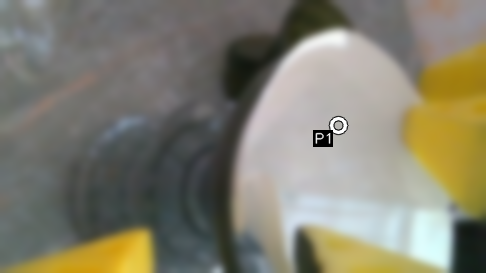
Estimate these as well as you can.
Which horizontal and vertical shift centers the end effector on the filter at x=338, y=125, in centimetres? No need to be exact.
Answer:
Right: 5 cm; up: 1 cm
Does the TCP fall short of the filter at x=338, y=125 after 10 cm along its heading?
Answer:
No
